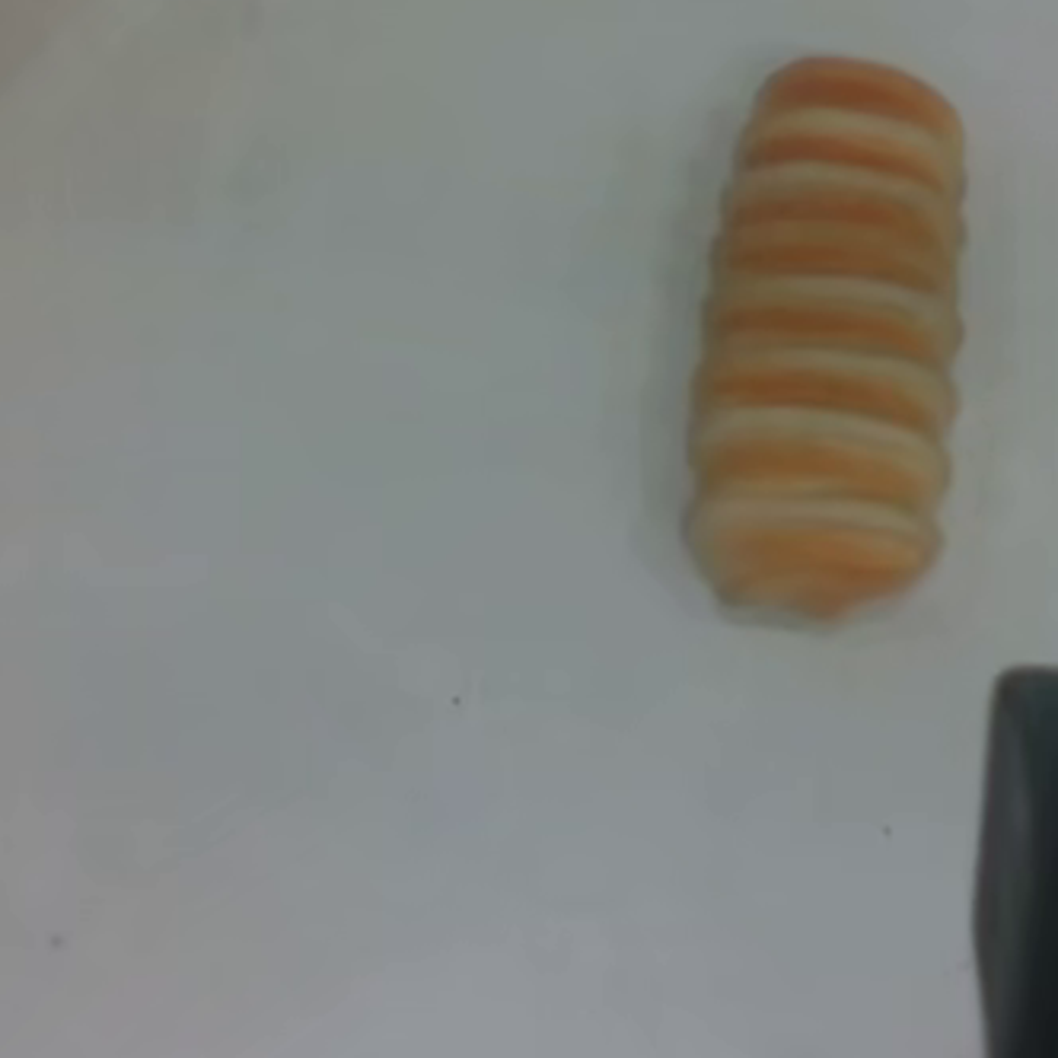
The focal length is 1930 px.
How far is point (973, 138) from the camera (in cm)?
52.8
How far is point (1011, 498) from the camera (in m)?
0.49
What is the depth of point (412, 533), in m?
0.48
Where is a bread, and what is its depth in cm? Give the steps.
Position in the image: (836, 329)
Opposite edges: (807, 620), (851, 58)
Span in pixels = sqrt((851 - 807)**2 + (620 - 58)**2) = 564 px
Physical span ~ 14.4 cm
Depth = focal length * physical span / span in pixels = 1930 * 14.4 / 564 = 49.3 cm
